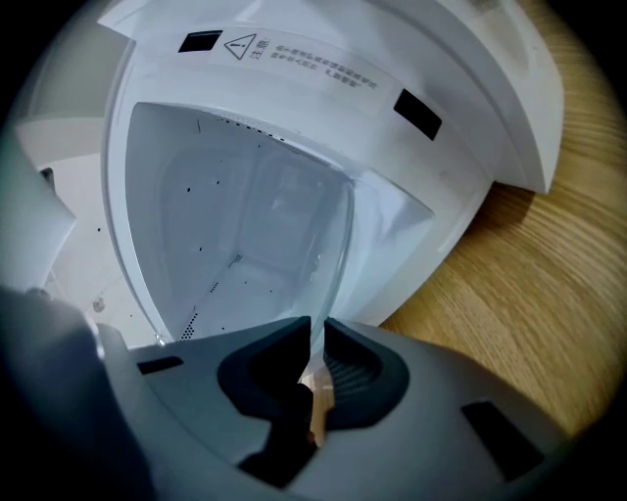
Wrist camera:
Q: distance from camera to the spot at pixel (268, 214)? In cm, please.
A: 30.8 centimetres
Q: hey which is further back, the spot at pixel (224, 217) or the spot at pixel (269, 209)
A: the spot at pixel (269, 209)
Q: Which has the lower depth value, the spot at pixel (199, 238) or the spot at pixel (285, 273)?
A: the spot at pixel (199, 238)
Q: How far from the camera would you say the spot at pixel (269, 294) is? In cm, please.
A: 32.5 centimetres
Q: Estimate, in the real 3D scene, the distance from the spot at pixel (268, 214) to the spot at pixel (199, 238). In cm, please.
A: 14.8 centimetres
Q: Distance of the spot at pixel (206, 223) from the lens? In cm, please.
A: 20.2 centimetres
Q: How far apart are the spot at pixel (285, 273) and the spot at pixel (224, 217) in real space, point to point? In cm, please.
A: 20.0 centimetres
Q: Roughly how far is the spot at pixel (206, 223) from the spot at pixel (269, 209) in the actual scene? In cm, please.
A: 13.3 centimetres
